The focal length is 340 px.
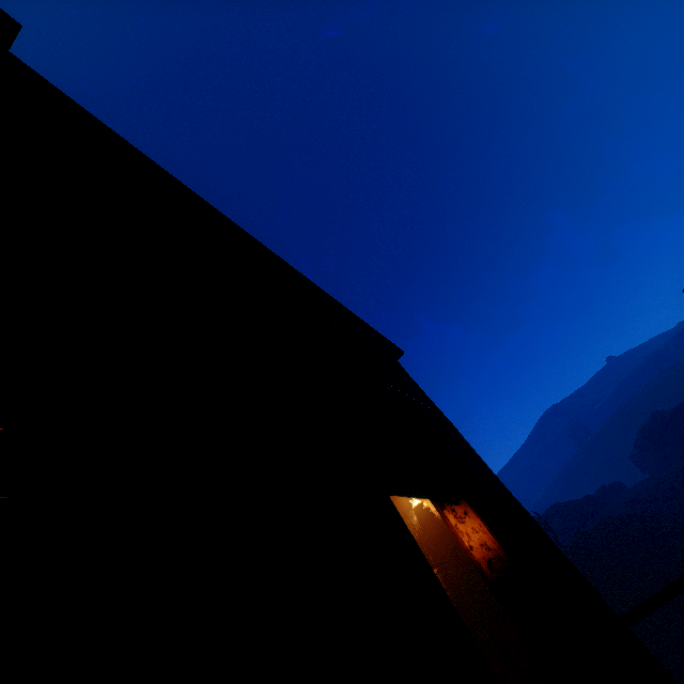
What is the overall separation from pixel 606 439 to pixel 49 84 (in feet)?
280

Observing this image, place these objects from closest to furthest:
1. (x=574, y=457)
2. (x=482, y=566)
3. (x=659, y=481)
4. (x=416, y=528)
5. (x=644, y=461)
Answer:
(x=482, y=566) < (x=416, y=528) < (x=659, y=481) < (x=644, y=461) < (x=574, y=457)

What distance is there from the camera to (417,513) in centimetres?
655

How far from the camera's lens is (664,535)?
76.8 feet

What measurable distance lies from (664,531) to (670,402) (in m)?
47.7

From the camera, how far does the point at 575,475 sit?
233ft

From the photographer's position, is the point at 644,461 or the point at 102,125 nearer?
the point at 102,125

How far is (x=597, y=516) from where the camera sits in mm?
36531

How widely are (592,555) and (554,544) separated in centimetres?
2575

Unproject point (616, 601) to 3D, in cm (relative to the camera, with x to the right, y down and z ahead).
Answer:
(1492, 1410, 1861)

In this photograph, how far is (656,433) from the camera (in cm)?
4328

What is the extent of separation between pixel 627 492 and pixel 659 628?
26.4 metres

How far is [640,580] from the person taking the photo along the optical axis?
19844mm

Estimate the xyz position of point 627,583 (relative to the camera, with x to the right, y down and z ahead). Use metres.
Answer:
(16.55, 13.95, 19.80)

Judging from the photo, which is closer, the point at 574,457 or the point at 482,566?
the point at 482,566

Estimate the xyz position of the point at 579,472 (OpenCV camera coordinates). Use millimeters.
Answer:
(48672, 26797, 70000)

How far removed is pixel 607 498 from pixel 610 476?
2880 cm

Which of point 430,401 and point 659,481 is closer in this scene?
point 430,401

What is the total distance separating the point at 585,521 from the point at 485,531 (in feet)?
152

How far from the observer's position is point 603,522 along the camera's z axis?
29.0m

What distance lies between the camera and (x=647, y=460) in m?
46.2

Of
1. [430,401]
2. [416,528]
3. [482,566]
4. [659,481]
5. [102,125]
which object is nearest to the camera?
[482,566]

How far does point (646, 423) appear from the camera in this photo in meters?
45.5
